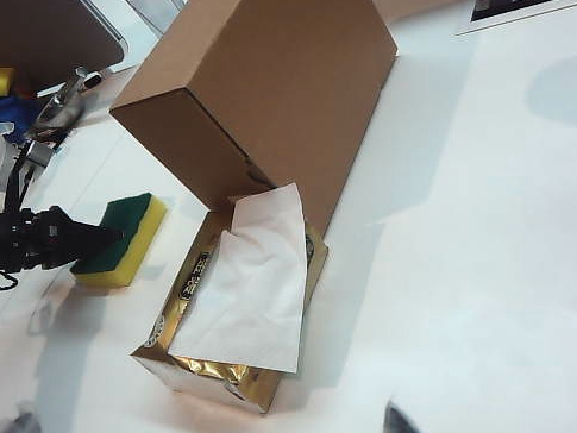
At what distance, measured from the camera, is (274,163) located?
1.279 ft

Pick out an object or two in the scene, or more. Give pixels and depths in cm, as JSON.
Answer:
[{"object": "tissue pack", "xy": [234, 313], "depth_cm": 35.9}, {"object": "sponge", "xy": [130, 231], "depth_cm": 56.3}]

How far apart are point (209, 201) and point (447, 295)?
0.662ft

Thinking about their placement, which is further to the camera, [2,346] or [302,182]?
[2,346]

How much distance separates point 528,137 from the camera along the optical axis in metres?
0.40

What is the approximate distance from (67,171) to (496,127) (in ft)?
2.14

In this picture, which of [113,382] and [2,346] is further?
[2,346]

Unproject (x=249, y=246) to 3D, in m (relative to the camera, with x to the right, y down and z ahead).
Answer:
(-0.028, 0.022, 0.385)

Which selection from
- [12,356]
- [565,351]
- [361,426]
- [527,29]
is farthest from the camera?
[12,356]

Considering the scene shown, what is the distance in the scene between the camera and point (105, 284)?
56.1 centimetres

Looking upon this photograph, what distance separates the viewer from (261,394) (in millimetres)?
358

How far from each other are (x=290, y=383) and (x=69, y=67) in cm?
84.5

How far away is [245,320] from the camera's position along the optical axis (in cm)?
35.3

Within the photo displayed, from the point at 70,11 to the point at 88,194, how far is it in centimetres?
35.3

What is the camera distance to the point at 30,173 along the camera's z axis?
54.2 cm

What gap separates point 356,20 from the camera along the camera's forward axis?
484 mm

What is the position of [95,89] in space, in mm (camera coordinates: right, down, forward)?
(-365, -240, 1007)

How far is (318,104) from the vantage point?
1.423 ft
